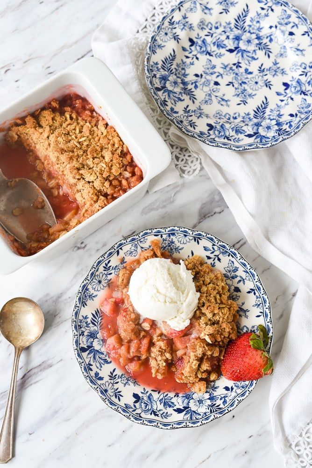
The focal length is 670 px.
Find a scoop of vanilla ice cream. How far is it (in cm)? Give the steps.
Position in the image: (163, 292)
Endpoints: (136, 268), (190, 317)
Size in the image = √((190 − 136)² + (317 − 268)²) = 73 px
Actual size ≈ 6.1 cm
Distance from the camera = focal length × actual size ÷ size in the image = 670 × 6.1 ÷ 73 = 56.0 cm
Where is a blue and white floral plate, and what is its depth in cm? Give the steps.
Position in the image: (128, 387)
Endpoints: (126, 416), (209, 234)
Size in the image = √((209 − 126)² + (416 − 234)²) = 200 px
Actual size ≈ 17.0 cm
Distance from the camera = focal length × actual size ÷ size in the image = 670 × 17.0 ÷ 200 = 57.0 cm
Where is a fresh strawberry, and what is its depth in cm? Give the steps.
Position in the image: (247, 357)
Endpoints: (228, 379), (267, 334)
Size in the image = √((267 − 228)² + (379 − 334)²) = 60 px
Actual size ≈ 4.9 cm
Distance from the camera = focal length × actual size ÷ size in the image = 670 × 4.9 ÷ 60 = 54.7 cm
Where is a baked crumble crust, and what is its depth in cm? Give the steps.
Position in the image: (76, 154)
Endpoints: (26, 117), (124, 191)
Size in the image = √((124 − 26)² + (191 − 117)²) = 123 px
Actual size ≈ 10.0 cm
Distance from the camera = focal length × actual size ÷ size in the image = 670 × 10.0 ÷ 123 = 54.5 cm
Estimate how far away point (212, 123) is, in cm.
58.2
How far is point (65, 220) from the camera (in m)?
0.549
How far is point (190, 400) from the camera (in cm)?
55.9
